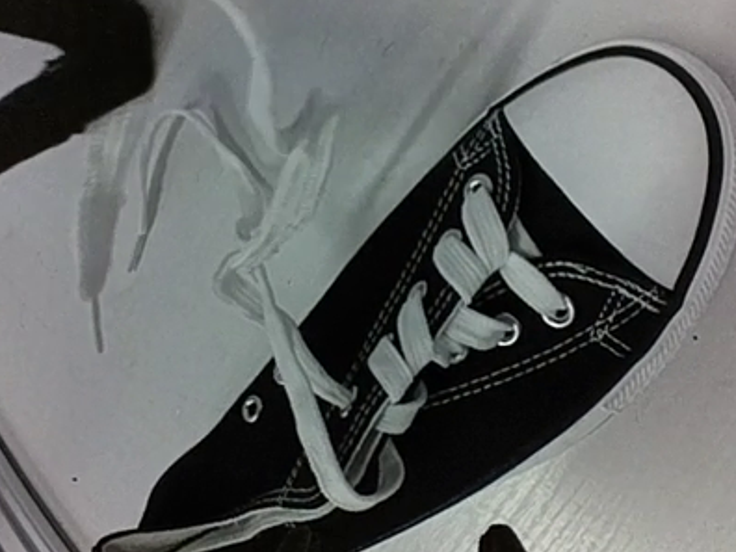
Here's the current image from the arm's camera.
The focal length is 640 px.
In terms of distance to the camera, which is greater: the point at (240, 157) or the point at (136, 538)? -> point at (240, 157)
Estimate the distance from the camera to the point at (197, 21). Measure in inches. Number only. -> 10.9
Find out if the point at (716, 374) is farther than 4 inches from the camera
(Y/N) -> Y
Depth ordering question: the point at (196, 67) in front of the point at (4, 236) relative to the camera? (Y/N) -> Y
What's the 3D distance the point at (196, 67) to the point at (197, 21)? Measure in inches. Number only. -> 1.0
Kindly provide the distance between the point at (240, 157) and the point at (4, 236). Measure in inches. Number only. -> 7.0
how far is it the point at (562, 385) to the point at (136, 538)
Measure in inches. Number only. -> 5.7
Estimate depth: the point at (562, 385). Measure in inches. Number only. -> 6.6
